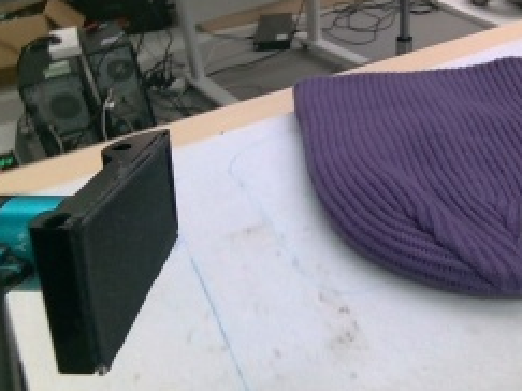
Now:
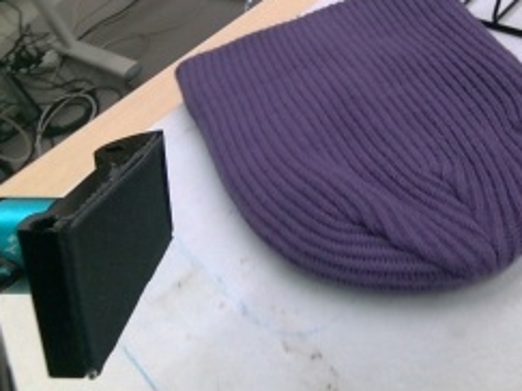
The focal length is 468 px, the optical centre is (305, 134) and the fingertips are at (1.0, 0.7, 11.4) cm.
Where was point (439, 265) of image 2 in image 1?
[472, 266]
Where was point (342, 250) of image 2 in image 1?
[392, 233]
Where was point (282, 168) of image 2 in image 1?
[361, 166]
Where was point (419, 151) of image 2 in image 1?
[482, 185]
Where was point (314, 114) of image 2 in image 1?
[399, 138]
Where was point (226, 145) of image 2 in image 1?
[320, 141]
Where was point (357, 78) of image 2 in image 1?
[445, 122]
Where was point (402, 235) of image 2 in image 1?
[447, 235]
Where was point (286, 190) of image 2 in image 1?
[360, 180]
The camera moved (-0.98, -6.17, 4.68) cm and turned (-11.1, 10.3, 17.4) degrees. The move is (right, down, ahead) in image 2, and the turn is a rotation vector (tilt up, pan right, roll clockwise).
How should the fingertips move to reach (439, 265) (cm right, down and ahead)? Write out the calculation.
Match in image 1: (472, 266)
Lens distortion: small
With the camera's turn undone = (472, 266) rotated by (11.1, -10.3, -17.4) degrees = (396, 130)
Disparity in y = 130 - 265 = -135 px
Pixels from centre = 130 - 134 = -4 px
Depth = (focal length * move down - pixels from centre * move ahead) / disparity = (468 * (-6.17) - (-4) * 4.68) / (-135) = (-2887.56 - (-18.72)) / (-135) = -2868.84 / (-135) = 21.3 cm
Right of the camera = (x - centre x) * depth / focal length = (439 - 305) * 21.3 / 468 = 6.1 cm
Down from the camera = (y - centre y) * depth / focal length = (265 - 134) * 21.3 / 468 = 6.0 cm
Offset = (right, down, depth) - fingertips = (6.1, 6.0, 21.3) - (1.0, 0.7, 11.4) = (5.1, 5.3, 9.9) cm
Between the fingers? no
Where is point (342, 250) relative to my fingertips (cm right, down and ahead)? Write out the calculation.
Match in image 1: (392, 233)
Lens distortion: small
With the camera's turn undone = (392, 233) rotated by (11.1, -10.3, -17.4) degrees = (318, 124)
Disparity in y = 124 - 250 = -126 px
Pixels from centre = 124 - 134 = -10 px
Depth = (focal length * move down - pixels from centre * move ahead) / disparity = (468 * (-6.17) - (-10) * 4.68) / (-126) = (-2887.56 - (-46.8)) / (-126) = -2840.76 / (-126) = 22.5 cm
Right of the camera = (x - centre x) * depth / focal length = (342 - 305) * 22.5 / 468 = 1.8 cm
Down from the camera = (y - centre y) * depth / focal length = (250 - 134) * 22.5 / 468 = 5.6 cm
Offset = (right, down, depth) - fingertips = (1.8, 5.6, 22.5) - (1.0, 0.7, 11.4) = (0.8, 4.9, 11.1) cm
Between the fingers? no
